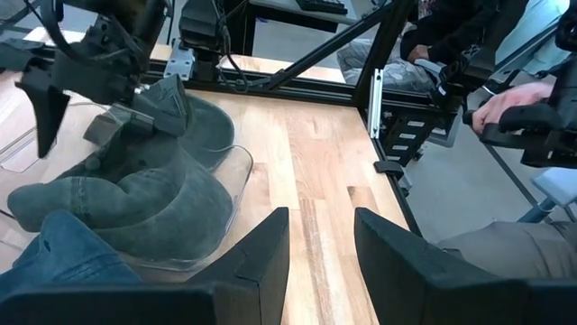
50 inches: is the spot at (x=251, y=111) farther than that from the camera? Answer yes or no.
No
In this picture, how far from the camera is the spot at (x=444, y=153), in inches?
82.2
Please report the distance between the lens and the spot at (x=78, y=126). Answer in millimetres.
485
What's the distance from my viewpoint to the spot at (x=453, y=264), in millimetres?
63
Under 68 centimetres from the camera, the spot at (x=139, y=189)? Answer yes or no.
Yes
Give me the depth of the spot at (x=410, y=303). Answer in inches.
2.5
